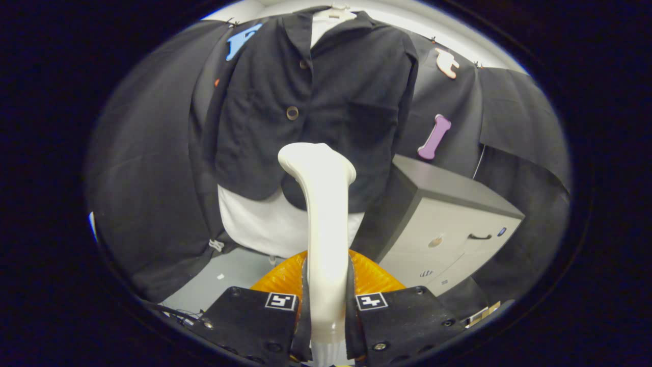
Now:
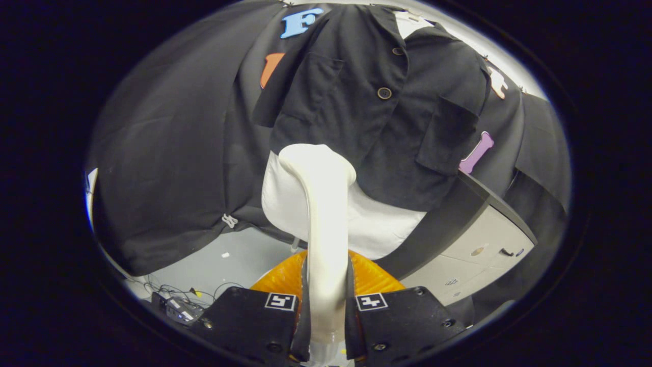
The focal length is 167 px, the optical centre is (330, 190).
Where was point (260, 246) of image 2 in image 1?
[251, 265]
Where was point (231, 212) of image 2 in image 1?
[215, 237]
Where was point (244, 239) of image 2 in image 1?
[234, 260]
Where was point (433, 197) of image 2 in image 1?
[365, 198]
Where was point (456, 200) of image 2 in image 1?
[392, 197]
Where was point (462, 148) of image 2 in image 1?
[384, 146]
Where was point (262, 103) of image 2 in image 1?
[203, 142]
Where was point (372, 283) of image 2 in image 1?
on the gripper
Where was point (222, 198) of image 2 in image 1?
[204, 225]
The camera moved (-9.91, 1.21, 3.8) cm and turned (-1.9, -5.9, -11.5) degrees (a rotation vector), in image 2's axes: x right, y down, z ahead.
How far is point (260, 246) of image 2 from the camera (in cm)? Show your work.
Match in image 1: (251, 265)
Lens distortion: too large to triangulate
Depth ≈ 123.9 cm
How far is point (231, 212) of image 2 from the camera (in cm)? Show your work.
Match in image 1: (215, 237)
Lens distortion: too large to triangulate
Depth ≈ 123.7 cm
